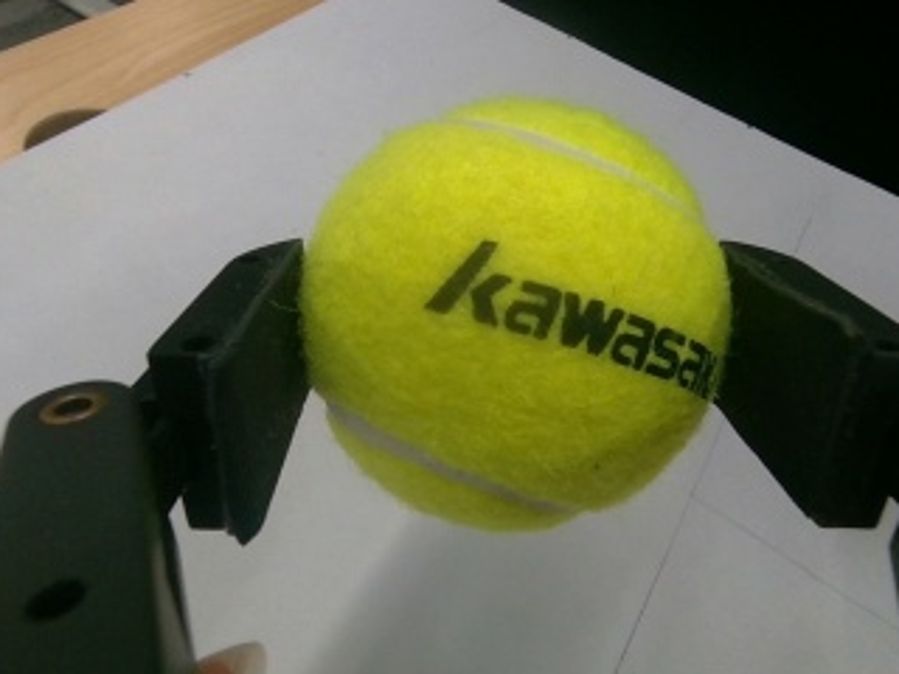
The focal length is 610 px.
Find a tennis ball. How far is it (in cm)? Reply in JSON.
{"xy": [515, 287], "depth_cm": 6.2}
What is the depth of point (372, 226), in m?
0.07
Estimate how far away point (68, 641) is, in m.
0.04
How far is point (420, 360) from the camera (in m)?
0.07
